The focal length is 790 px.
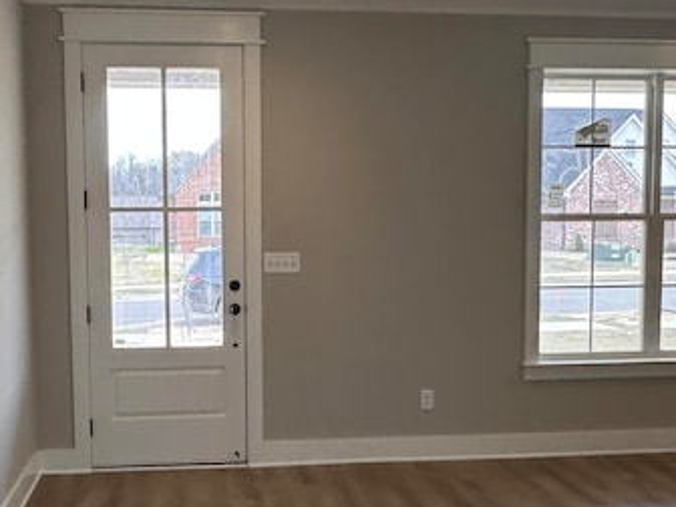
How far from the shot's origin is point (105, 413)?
170 inches

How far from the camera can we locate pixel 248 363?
4442mm

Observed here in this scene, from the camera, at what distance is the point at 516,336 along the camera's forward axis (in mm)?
4764

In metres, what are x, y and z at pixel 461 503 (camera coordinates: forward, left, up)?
(3.92, -0.60, -1.24)

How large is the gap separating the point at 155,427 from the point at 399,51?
252cm

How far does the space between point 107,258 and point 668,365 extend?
11.1ft

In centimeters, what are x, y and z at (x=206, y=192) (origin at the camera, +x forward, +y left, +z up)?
(438, 74, 34)

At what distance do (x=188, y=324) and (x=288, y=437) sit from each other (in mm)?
869

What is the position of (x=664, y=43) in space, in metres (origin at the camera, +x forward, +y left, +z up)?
(4.84, -1.88, 1.21)

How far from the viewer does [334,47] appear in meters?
4.49

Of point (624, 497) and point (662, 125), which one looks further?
point (662, 125)

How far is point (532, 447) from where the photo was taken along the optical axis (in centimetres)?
480

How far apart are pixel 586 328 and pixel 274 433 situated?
77.9 inches

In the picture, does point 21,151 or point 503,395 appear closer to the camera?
point 21,151

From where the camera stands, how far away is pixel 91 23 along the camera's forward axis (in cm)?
421

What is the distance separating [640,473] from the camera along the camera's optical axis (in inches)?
177

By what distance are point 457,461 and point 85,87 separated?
2.97 m

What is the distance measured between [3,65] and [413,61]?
2206mm

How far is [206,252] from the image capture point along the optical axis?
440cm

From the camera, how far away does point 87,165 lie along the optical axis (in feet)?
14.0
